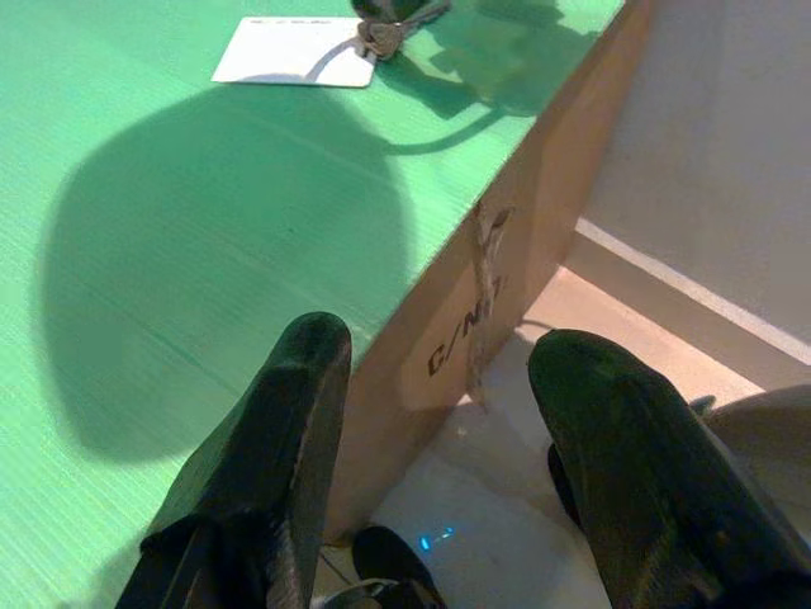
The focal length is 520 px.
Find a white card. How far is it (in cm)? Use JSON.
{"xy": [271, 50], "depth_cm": 24.9}
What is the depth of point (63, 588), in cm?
15.1
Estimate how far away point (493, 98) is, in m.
0.239
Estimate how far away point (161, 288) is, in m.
0.197
